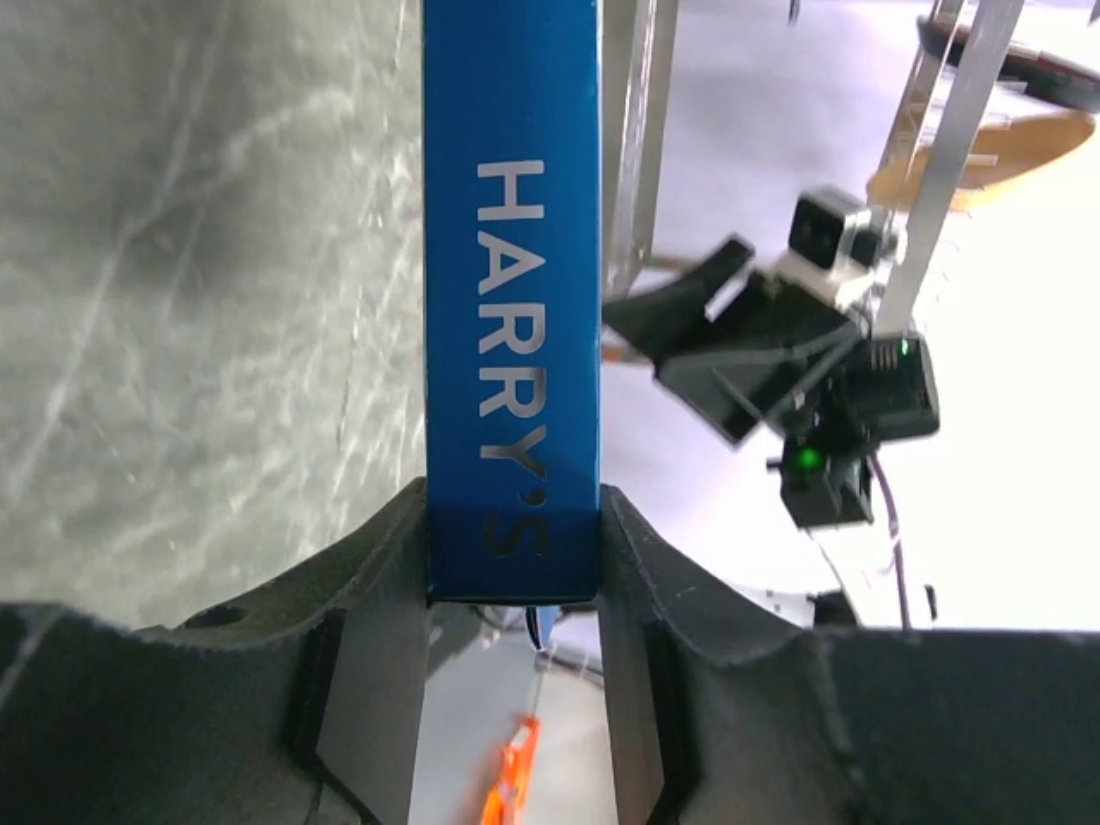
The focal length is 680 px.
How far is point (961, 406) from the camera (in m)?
0.90
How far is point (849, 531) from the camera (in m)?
0.54
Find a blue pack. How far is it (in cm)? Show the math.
Position in the image: (509, 64)
Opposite edges: (425, 302), (598, 301)
Size in pixels = sqrt((598 - 425)^2 + (302 - 301)^2) = 173 px
Real size ≈ 3.3 cm
Distance from the camera = focal length * real size / size in pixels = 680 * 3.3 / 173 = 13.0 cm
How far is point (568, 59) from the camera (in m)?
0.12
